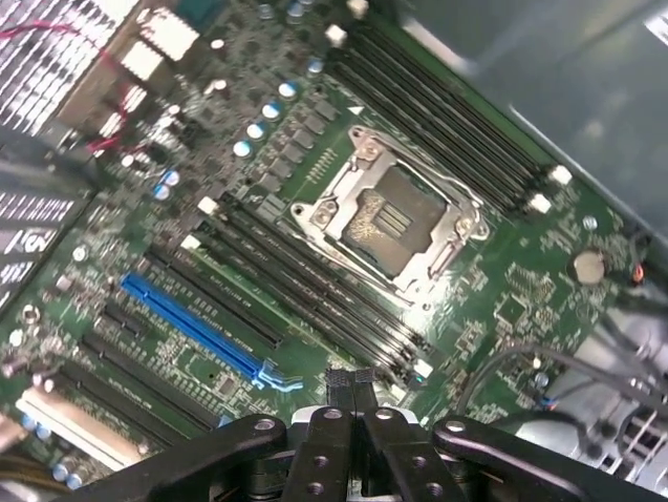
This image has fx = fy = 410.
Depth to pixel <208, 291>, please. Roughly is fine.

Looks like 0.23 m.

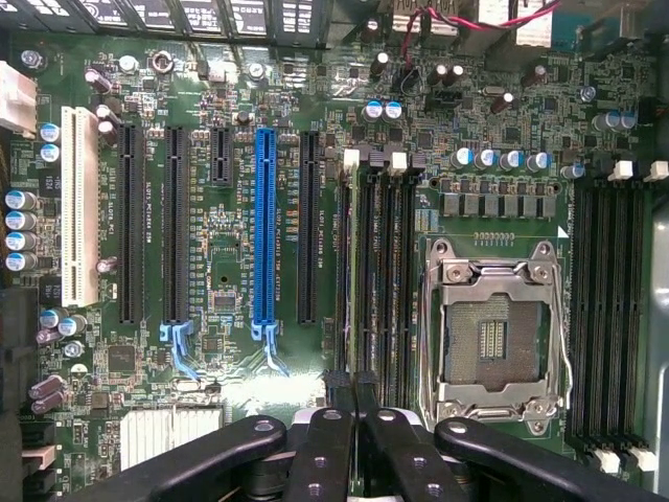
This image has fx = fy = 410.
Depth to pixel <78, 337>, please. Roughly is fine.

Looks like 0.19 m.

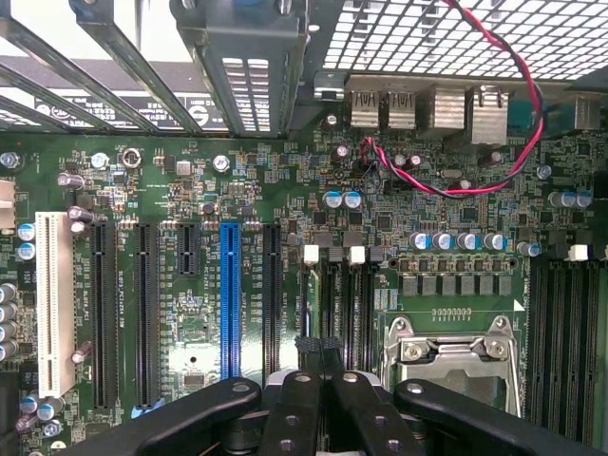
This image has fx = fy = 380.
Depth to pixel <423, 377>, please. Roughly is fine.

Looks like 0.19 m.

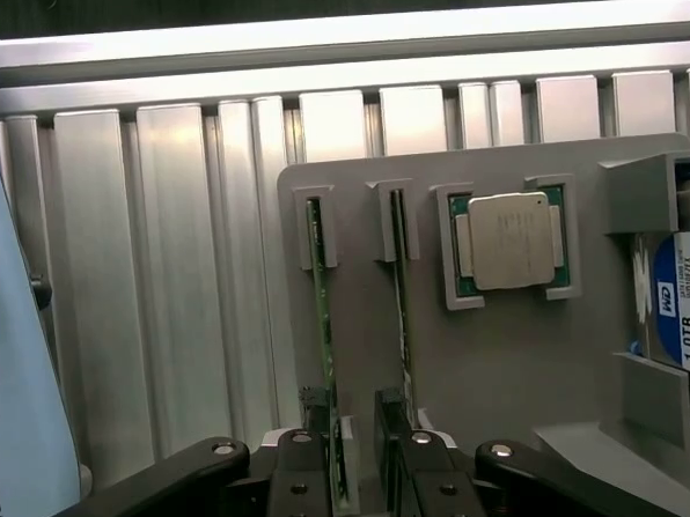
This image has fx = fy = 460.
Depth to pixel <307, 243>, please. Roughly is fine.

Looks like 0.20 m.

